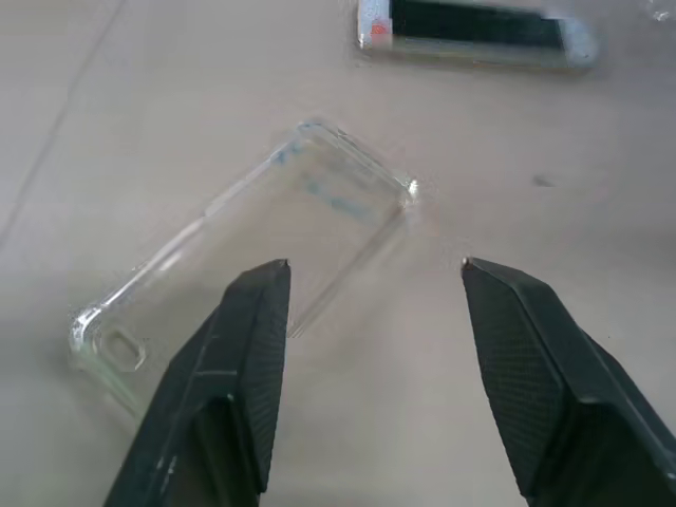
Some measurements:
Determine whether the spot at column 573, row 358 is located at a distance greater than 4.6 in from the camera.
no

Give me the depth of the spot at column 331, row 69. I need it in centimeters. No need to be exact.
20 cm

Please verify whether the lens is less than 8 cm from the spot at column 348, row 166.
no

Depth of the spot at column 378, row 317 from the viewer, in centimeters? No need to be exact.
15 cm

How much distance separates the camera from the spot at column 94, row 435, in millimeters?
124 mm

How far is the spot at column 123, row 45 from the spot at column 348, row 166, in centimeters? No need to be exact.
12 cm

